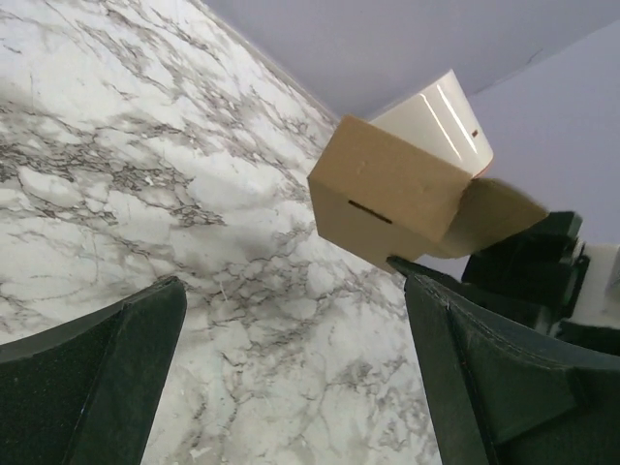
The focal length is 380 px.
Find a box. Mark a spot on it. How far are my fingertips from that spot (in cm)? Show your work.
Where the fingertips would meet: at (295, 284), depth ≈ 14.9 cm
Box: at (388, 199), depth ≈ 23.4 cm
Forward = object depth - fingertip depth = 23.4 - 14.9 = 8.5 cm
Right of the fingertips ≈ 5.4 cm
Down from the fingertips ≈ -4.2 cm
Straight-line distance = √(forward² + right² + down²) = √(8.5² + 5.4² + (-4.2)²) = 10.9 cm
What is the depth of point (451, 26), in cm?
67.4
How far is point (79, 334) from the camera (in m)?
0.087
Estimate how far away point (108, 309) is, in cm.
10.6
